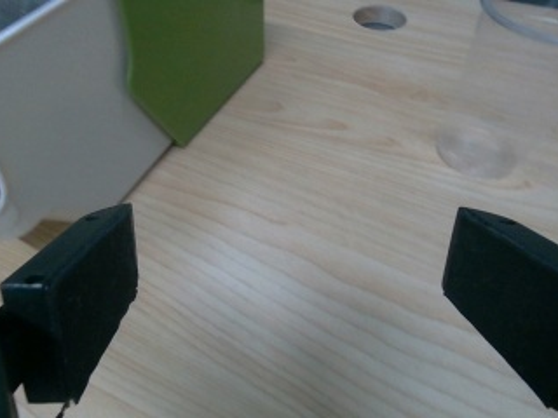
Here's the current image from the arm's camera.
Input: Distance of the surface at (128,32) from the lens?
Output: 0.171 meters
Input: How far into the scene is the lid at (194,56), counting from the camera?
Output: 0.225 meters
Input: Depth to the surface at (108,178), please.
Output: 0.202 meters
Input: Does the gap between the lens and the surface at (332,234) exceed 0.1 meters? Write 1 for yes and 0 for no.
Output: 1
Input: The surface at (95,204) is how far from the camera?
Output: 0.200 meters
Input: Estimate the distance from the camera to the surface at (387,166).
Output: 0.247 meters
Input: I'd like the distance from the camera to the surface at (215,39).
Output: 0.238 meters
